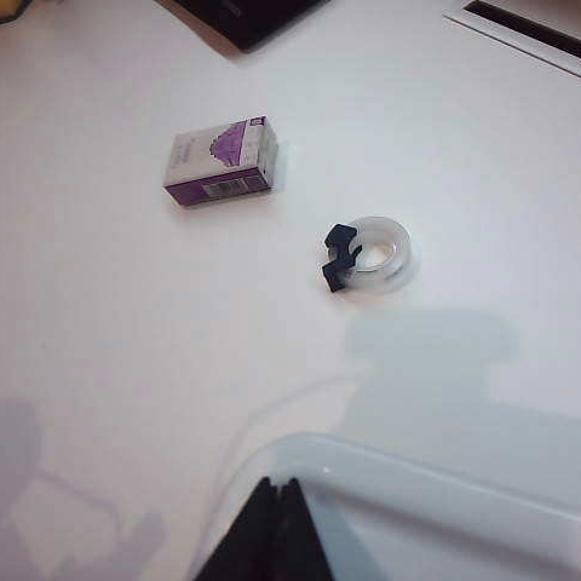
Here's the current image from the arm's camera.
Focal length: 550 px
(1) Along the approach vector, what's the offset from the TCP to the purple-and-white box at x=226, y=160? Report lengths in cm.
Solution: 31.6cm in the pointing direction.
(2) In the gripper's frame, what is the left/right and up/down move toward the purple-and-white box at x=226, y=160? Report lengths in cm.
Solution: It's 7.2cm to the left and 4.4cm down.
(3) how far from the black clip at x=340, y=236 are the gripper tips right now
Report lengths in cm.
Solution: roughly 24.6cm
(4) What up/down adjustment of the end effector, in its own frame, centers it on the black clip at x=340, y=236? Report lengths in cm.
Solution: You'd move 6.5cm down.
